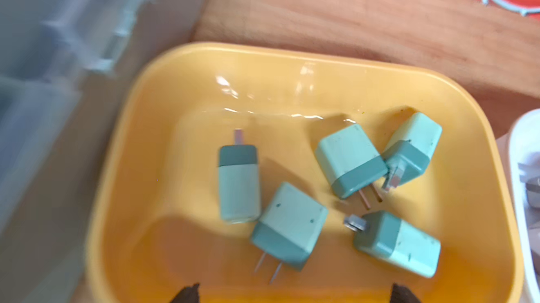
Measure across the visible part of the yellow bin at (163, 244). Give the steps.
Real size ~ 24.5 cm
Edge pixels: (100, 184), (515, 225)
Size in the image = sqrt((515 - 100)**2 + (225 - 184)**2) = 417 px
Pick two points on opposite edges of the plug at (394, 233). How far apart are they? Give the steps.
Real size ~ 2.7 cm
Edge pixels: (384, 259), (400, 219)
Size in the image = sqrt((400 - 384)**2 + (259 - 219)**2) = 43 px
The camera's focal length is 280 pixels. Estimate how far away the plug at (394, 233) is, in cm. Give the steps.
Distance from the camera = focal length * real size / size in the image = 280 * 2.7 / 43 = 17.6 cm
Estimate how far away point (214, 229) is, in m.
0.206
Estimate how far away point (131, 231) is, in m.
0.165
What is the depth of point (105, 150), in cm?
15.9
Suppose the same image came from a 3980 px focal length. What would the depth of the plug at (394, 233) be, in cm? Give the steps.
Distance from the camera = focal length * real size / size in the image = 3980 * 2.7 / 43 = 249.9 cm
